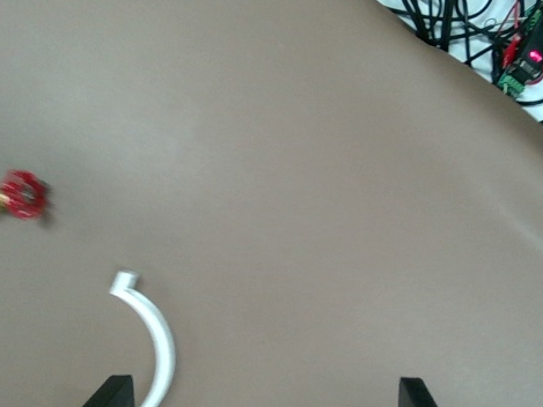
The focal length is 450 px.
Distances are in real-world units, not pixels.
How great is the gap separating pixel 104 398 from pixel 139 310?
34.9 cm

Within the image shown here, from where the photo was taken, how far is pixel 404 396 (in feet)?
0.44

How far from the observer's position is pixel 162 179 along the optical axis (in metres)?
0.51

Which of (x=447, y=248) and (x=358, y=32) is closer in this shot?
(x=447, y=248)

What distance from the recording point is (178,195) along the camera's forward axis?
1.648 ft

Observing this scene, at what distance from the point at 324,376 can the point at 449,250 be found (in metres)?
0.20

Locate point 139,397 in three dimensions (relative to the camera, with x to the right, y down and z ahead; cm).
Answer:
(-14.2, 20.9, 47.7)

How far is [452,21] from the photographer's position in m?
0.51

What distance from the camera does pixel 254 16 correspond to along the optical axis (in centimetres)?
52.5

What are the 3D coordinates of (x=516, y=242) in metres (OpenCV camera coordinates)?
(0.275, 0.043, 0.485)

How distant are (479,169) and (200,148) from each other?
314mm

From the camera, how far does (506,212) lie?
489mm

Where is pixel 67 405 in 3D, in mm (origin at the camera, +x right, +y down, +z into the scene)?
(-219, 217, 477)

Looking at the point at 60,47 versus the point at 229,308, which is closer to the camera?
the point at 229,308

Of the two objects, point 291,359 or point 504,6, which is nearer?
point 291,359

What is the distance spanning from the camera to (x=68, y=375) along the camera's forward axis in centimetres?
48.1

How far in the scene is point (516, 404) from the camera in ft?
1.52

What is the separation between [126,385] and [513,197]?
0.48 m

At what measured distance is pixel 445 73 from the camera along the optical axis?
51.0cm

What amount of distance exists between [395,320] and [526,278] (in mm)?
155

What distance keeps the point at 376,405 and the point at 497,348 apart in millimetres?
147
